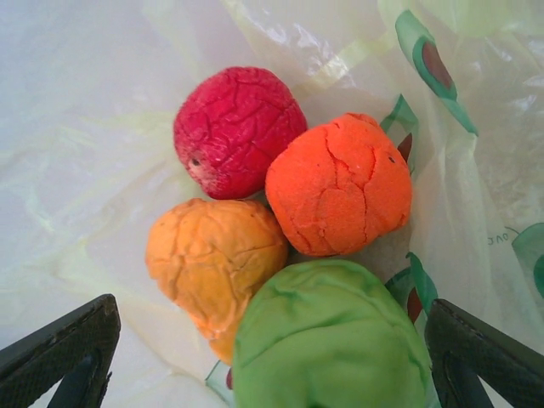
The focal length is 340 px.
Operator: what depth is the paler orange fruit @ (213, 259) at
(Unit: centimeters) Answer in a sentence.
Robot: The paler orange fruit @ (213, 259) is at a depth of 14.2 centimeters.
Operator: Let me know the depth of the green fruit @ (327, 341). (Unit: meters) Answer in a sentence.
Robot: The z-distance from the camera to the green fruit @ (327, 341) is 0.103 meters.
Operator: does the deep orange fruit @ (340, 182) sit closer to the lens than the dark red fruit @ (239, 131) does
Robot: Yep
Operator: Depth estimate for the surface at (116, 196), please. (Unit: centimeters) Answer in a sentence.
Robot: From where the picture was taken, the surface at (116, 196) is about 28.0 centimeters away.
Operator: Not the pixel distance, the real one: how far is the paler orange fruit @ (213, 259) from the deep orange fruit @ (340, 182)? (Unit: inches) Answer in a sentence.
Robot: In the real scene, the paler orange fruit @ (213, 259) and the deep orange fruit @ (340, 182) are separated by 2.4 inches, point to point.
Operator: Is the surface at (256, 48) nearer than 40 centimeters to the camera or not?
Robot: Yep
